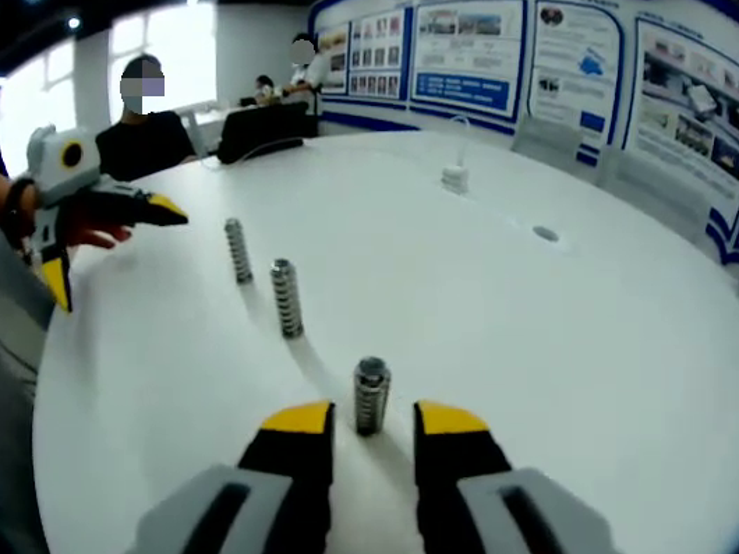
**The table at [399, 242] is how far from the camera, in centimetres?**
30.5 centimetres

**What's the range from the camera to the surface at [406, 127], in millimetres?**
2728 millimetres

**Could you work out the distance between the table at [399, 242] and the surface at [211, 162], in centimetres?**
54.8 centimetres

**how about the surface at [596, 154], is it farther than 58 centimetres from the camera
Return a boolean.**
true

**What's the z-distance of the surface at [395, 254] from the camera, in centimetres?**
28.5 centimetres

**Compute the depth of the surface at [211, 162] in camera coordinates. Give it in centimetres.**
58.7 centimetres

